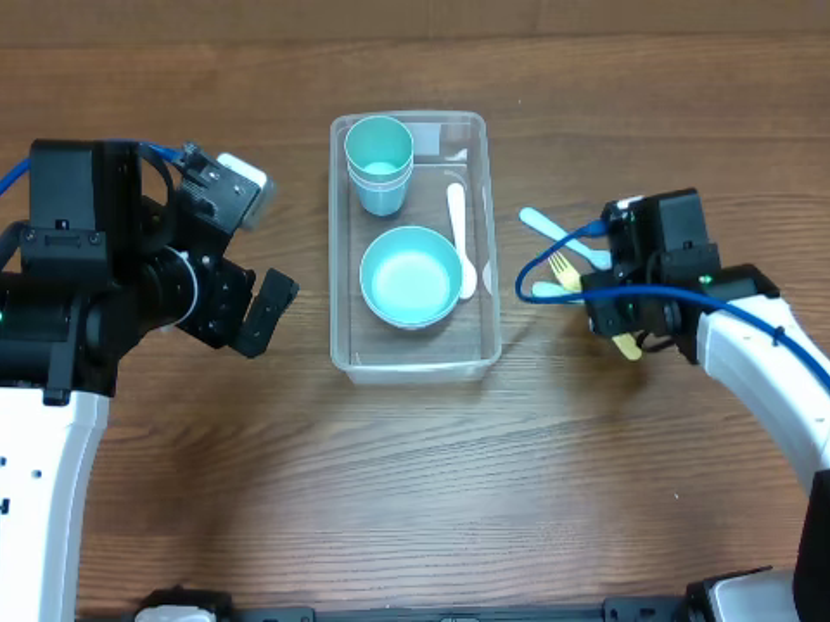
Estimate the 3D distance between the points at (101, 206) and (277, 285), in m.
0.152
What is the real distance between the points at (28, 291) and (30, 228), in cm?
6.0
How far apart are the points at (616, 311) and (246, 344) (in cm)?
38.6
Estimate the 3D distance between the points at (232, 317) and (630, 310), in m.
0.389
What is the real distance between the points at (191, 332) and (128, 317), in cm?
13.2
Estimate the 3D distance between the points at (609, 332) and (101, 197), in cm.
51.1
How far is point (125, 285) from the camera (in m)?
0.451
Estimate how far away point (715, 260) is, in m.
0.671
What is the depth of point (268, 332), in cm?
58.2
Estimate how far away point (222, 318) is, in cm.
56.7
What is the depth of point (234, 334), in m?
0.579
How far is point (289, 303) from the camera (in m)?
0.638
